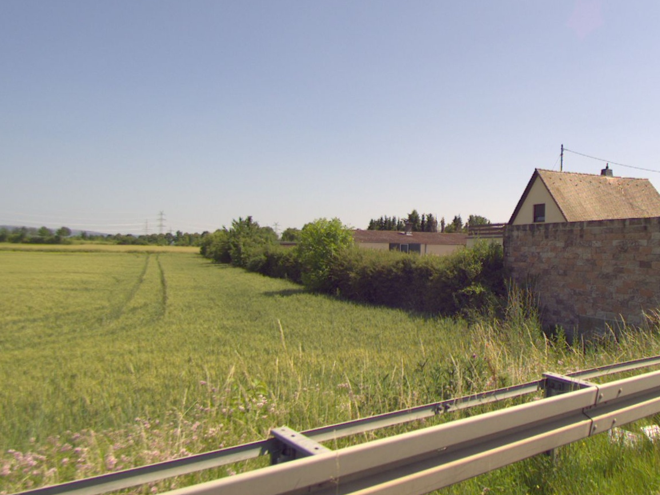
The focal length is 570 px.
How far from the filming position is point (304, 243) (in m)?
29.7

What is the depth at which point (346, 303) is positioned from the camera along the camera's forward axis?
23732 millimetres

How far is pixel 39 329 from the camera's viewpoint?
18228mm

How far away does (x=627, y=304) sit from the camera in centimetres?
1236

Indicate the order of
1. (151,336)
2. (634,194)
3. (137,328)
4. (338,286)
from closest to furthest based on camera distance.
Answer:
(151,336)
(137,328)
(338,286)
(634,194)

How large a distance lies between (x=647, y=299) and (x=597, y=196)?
28524 millimetres

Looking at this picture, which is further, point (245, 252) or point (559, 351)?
point (245, 252)

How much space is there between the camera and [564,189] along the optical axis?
37100mm

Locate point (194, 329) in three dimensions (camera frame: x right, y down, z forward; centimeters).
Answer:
(-353, 210, 1562)

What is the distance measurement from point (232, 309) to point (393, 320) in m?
9.02

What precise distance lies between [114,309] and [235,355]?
47.6 ft

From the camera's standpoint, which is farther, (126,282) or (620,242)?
(126,282)

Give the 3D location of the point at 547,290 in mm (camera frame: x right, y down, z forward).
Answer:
(6070, 1148, 15212)

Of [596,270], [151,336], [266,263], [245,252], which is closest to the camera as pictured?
[596,270]

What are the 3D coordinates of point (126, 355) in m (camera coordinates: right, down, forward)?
(-3.98, 2.07, 11.89)

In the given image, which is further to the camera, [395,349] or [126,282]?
[126,282]

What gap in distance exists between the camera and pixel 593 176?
39.1 m

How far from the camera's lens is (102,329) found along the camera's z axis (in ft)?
58.6

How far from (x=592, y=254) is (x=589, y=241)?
327mm

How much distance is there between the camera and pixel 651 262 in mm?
11709

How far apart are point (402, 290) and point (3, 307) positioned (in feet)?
50.0

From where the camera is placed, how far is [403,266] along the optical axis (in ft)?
72.7

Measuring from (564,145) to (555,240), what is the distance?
27.5 metres
